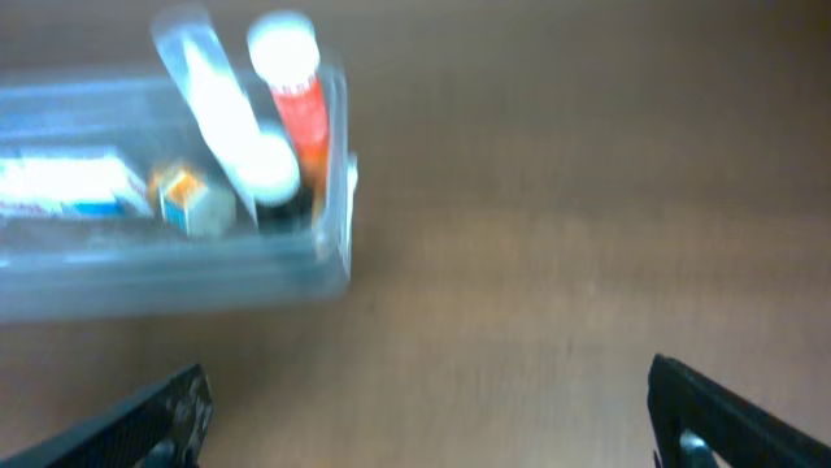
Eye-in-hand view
Please report the left/right offset of the white cap @ (283, 51) from the gripper. I need it in mm.
68 left
Figure out the distance from the fingertips to the container @ (113, 268). I need it in mm.
204
How far forward until the jaws are level with the white cap @ (283, 51)? I need it in mm.
165
